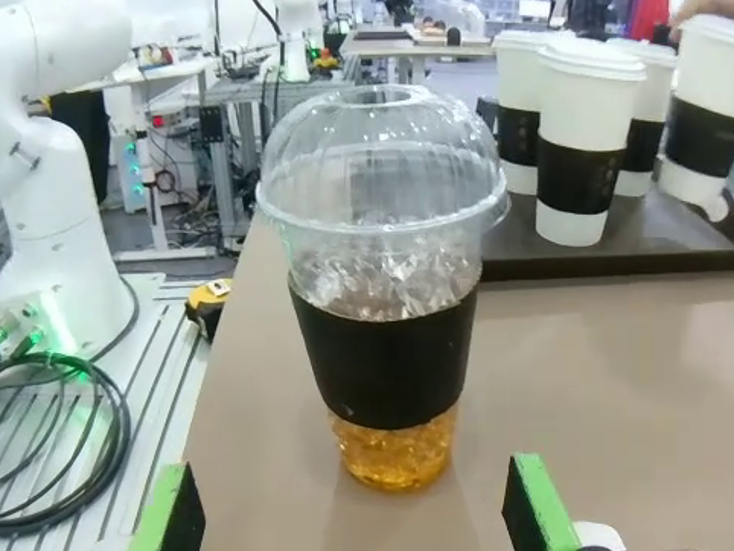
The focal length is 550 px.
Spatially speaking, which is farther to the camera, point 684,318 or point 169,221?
point 169,221

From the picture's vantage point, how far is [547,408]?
0.299m

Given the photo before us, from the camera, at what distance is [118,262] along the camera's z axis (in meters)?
2.351

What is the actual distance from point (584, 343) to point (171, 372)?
1.373 feet

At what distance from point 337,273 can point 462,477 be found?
13.9 cm

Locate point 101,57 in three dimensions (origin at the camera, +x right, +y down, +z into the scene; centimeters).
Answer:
(-28.3, -23.1, 50.6)

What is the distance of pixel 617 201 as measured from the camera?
1.854 feet

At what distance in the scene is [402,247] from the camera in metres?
0.170

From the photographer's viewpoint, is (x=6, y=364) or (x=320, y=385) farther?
(x=6, y=364)

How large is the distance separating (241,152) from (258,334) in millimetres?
2354

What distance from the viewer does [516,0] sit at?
5.620 meters

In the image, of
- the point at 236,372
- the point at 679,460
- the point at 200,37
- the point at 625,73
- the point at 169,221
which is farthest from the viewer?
the point at 169,221

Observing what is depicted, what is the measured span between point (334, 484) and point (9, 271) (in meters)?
0.500

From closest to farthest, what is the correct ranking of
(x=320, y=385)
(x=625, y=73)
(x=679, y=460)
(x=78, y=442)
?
(x=320, y=385)
(x=679, y=460)
(x=625, y=73)
(x=78, y=442)

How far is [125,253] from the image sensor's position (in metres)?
2.407

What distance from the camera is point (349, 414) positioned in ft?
0.732

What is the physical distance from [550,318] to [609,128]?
160 millimetres

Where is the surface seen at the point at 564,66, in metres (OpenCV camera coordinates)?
(0.146, -0.160, 0.378)

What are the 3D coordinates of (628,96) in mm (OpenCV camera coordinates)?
(200, -142, 380)

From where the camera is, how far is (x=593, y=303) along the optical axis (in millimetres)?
393

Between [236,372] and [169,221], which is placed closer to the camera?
[236,372]

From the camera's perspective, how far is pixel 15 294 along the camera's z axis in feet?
1.750

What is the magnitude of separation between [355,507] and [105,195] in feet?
10.303
